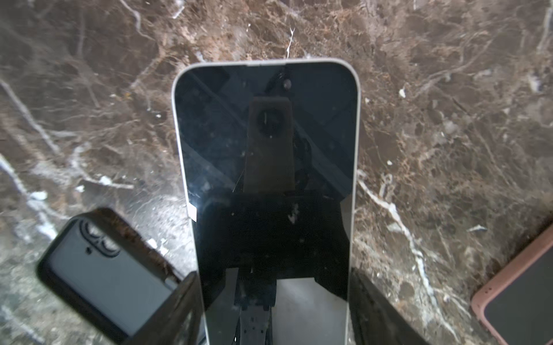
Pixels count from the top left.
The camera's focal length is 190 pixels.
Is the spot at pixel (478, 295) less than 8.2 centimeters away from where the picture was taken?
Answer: no
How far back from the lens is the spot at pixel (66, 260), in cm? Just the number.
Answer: 17.0
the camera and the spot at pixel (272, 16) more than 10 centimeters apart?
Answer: yes
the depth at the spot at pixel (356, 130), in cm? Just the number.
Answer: 7.7
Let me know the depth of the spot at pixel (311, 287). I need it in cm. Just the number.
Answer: 8.9
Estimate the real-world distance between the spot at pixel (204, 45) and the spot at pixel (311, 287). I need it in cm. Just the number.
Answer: 17.9
